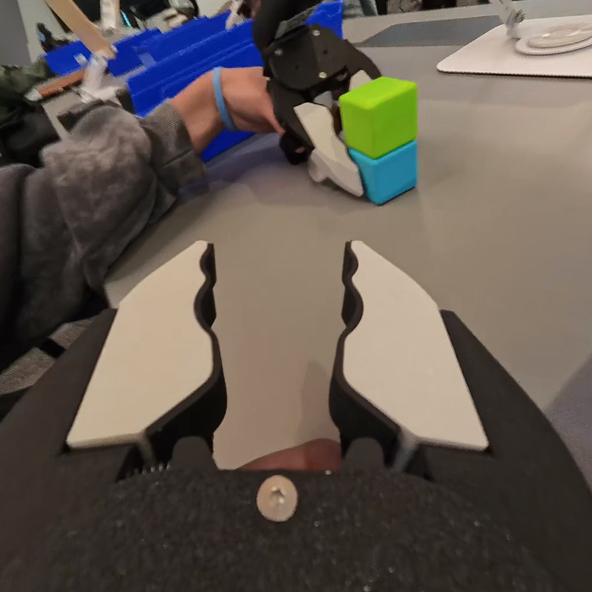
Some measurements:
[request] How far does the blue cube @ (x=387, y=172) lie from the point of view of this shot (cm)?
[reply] ~26.1 centimetres
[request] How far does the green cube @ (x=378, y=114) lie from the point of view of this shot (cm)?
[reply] ~22.7 centimetres
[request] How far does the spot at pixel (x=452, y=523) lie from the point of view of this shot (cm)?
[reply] ~5.1 centimetres
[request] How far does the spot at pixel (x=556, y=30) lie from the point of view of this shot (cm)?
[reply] ~38.5 centimetres
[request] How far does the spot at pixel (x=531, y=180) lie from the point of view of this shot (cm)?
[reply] ~25.3 centimetres
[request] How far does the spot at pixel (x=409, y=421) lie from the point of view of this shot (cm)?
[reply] ~6.7 centimetres
